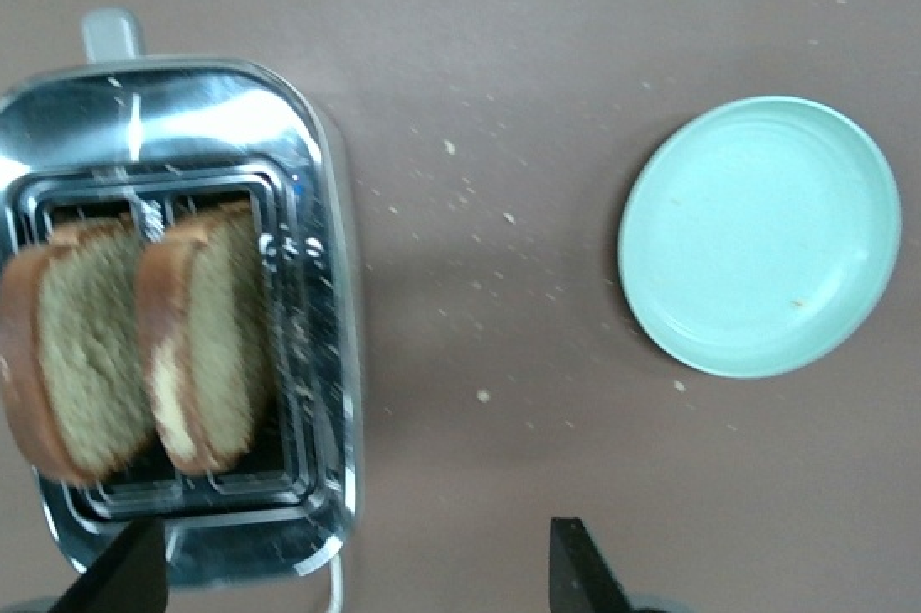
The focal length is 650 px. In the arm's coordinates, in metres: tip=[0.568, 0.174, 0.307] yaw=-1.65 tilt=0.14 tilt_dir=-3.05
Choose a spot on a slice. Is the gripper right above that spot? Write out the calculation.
Slice: pixel (202, 311)
Spot straight below the gripper: (375, 275)
Offset right in the image ≈ -0.062 m
Offset up in the image ≈ 0.034 m, ignoring height (the point only appears below the landing spot because of the viewpoint)
Image right, in the arm's axes = (cos(yaw), sin(yaw)) = (cos(-1.65), sin(-1.65)) = (-0.079, -0.997)
Image up, in the arm's axes = (-sin(yaw), cos(yaw)) = (0.997, -0.079)
Move = offset right × image right + offset up × image up = -0.062 × (-0.079, -0.997) + 0.034 × (0.997, -0.079) = (0.039, 0.059) m
New position = tip + move = (0.568, 0.174) + (0.039, 0.059) = (0.607, 0.233) m
Distance to move = √(0.039² + 0.059²) = 0.071 m
Lined up (within 0.02 m)? 0.071 ≥ 0.02, so no
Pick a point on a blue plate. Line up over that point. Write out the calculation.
Blue plate: pixel (758, 232)
Spot straight below the gripper: (375, 275)
Offset right in the image ≈ 0.279 m
Offset up in the image ≈ 0.024 m
Image right, in the arm's axes = (cos(yaw), sin(yaw)) = (cos(-1.65), sin(-1.65)) = (-0.079, -0.997)
Image up, in the arm's axes = (-sin(yaw), cos(yaw)) = (0.997, -0.079)
Move = offset right × image right + offset up × image up = 0.279 × (-0.079, -0.997) + 0.024 × (0.997, -0.079) = (0.002, -0.280) m
New position = tip + move = (0.568, 0.174) + (0.002, -0.280) = (0.570, -0.106) m
Distance to move = √(0.002² + (-0.280)²) = 0.280 m
Lined up to begin with (within 0.02 m)? 0.280 ≥ 0.02, so no
